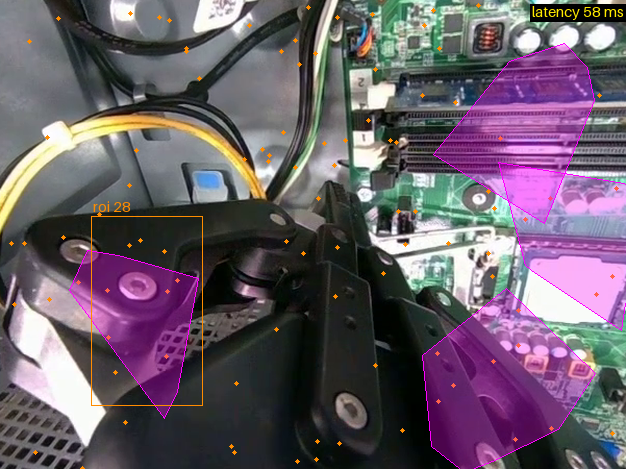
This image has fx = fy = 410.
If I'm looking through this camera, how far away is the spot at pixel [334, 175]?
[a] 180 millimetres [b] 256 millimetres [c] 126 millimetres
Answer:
a
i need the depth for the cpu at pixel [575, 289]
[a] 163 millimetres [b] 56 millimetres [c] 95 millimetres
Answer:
a
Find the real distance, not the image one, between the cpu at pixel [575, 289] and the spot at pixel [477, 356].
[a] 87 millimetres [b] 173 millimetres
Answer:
a
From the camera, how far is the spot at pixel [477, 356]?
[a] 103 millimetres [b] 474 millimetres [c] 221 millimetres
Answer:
a
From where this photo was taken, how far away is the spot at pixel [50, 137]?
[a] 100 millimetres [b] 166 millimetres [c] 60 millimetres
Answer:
a
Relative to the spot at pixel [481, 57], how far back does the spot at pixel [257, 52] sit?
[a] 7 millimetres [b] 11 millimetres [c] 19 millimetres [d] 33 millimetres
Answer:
d
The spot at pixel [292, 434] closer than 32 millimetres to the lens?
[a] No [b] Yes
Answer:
a
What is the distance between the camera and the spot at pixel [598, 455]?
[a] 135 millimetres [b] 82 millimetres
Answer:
b
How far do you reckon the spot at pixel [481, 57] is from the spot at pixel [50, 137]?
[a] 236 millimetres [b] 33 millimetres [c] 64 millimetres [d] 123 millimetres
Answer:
d
